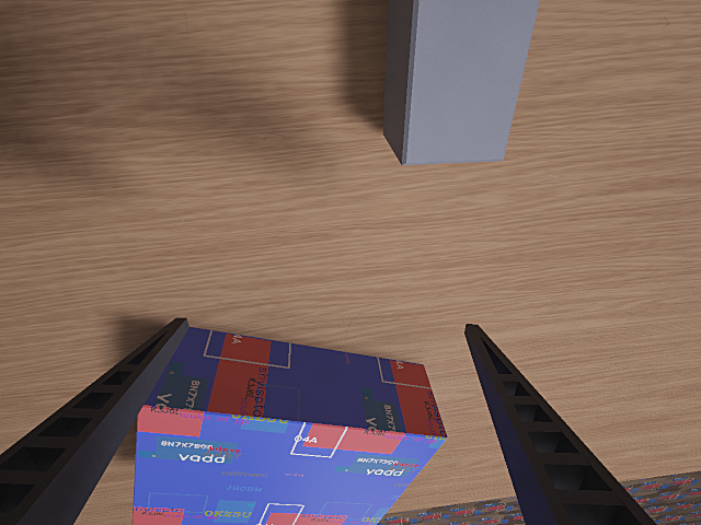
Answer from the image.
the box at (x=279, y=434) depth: 216 millimetres
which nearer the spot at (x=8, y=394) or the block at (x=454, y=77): The block at (x=454, y=77)
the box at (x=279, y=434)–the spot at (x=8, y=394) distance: 205 millimetres
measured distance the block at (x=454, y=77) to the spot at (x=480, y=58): 10 millimetres
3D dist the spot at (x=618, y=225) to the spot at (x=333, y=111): 188 millimetres
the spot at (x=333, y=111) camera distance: 176 millimetres
